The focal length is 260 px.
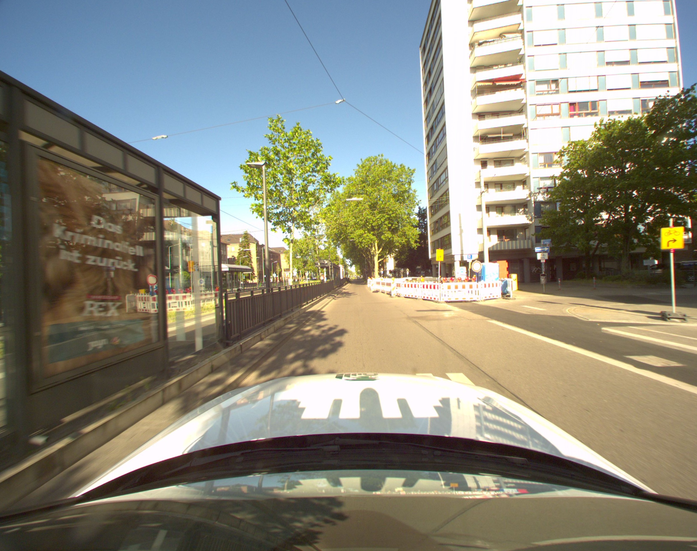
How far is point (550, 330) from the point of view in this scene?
22.4ft

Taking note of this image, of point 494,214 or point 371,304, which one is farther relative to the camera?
point 494,214

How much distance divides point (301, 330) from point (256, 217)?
19.6 feet

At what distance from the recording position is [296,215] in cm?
1059

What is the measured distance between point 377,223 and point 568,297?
2882 centimetres

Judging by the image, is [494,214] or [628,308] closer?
[628,308]

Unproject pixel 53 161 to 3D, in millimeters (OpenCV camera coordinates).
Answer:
(-2449, -904, 2127)

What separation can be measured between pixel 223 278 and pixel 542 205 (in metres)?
34.9

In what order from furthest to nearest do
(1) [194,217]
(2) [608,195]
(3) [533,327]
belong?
1. (2) [608,195]
2. (3) [533,327]
3. (1) [194,217]

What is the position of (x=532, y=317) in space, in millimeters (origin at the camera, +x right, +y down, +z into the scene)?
(6075, 1443, 8824)

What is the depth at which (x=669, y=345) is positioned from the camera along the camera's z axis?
5291 millimetres

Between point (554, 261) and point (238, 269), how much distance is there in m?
39.7

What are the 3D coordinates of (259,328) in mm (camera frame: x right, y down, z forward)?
(-2290, 1321, 6381)

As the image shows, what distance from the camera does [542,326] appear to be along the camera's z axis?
7.43 meters

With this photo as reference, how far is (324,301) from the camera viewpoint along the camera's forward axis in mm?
15215

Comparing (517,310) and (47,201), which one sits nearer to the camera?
(47,201)

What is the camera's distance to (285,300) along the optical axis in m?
8.76

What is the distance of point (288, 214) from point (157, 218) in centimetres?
848

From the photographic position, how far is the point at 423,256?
6064cm

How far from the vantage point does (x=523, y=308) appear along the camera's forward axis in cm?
1080

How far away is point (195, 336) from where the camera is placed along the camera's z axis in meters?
3.94

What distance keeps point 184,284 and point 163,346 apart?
6186cm

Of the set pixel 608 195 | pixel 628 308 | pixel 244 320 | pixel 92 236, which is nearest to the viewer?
pixel 92 236
